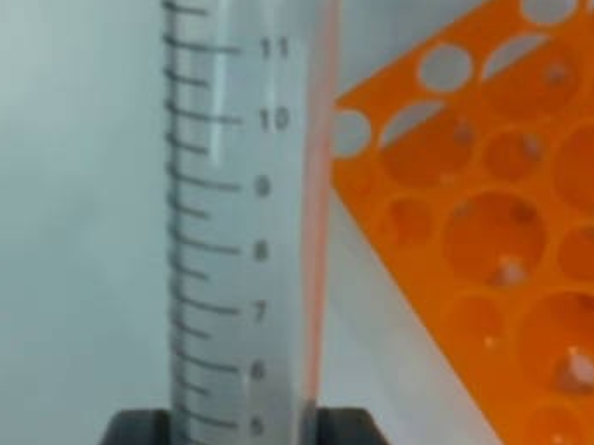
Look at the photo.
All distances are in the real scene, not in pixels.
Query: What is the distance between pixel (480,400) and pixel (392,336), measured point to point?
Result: 4 centimetres
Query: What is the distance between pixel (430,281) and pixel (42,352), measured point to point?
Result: 15 centimetres
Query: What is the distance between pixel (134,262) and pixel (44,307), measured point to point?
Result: 4 centimetres
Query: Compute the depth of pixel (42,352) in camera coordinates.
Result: 39 centimetres
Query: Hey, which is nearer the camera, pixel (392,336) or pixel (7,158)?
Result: pixel (392,336)
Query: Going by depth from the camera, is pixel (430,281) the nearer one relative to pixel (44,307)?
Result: yes
